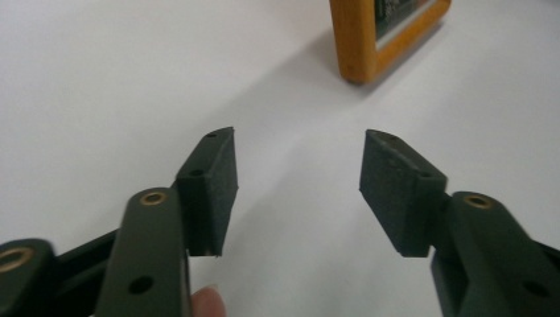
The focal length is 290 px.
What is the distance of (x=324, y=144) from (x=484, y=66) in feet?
0.428

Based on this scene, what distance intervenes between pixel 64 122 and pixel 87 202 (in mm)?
54

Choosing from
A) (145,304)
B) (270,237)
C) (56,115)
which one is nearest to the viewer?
(145,304)

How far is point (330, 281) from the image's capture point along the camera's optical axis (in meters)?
0.122

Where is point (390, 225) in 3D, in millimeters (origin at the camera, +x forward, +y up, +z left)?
(86, -20, -34)

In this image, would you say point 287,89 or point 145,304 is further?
point 287,89

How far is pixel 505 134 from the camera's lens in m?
0.164

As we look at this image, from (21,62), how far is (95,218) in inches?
4.88

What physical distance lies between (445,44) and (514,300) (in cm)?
20.4

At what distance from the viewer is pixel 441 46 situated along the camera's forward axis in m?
0.200

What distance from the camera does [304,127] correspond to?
0.165 meters

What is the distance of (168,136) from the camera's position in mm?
155

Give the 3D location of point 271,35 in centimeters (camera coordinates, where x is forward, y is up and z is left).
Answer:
(20.6, 8.9, 0.5)

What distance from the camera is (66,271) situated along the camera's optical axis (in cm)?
6.1

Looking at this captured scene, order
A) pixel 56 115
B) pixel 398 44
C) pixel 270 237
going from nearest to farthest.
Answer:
pixel 270 237
pixel 56 115
pixel 398 44

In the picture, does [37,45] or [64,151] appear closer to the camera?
[64,151]

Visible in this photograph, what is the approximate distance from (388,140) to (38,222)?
151mm

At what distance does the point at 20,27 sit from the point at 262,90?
0.565 ft

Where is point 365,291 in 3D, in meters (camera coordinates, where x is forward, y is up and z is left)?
(0.121, -0.057, -0.037)

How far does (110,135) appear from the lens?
15.3 cm

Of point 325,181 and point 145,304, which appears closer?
point 145,304

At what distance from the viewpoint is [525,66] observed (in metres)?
0.195

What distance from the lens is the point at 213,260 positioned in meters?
0.123
